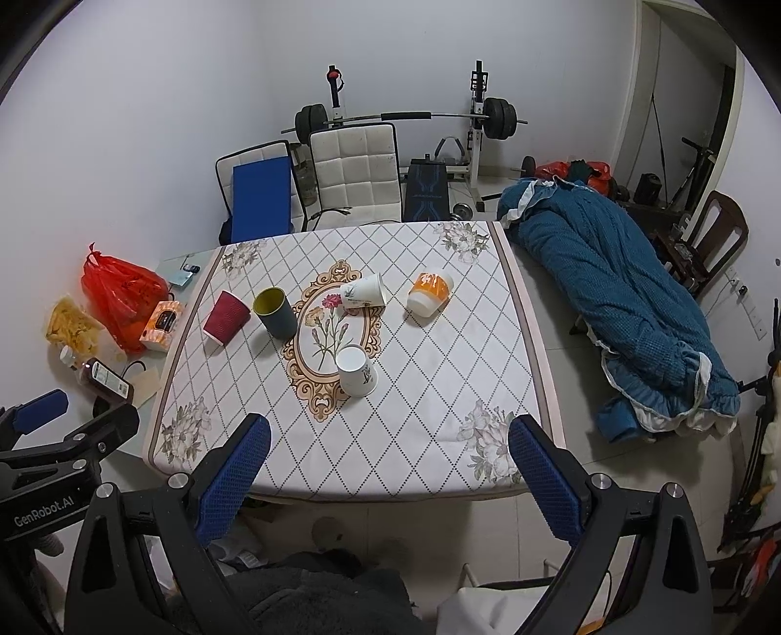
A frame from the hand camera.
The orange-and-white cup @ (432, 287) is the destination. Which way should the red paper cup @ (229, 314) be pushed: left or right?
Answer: right
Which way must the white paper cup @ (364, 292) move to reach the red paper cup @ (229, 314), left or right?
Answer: left
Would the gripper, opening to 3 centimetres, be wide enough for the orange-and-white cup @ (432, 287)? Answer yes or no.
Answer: no
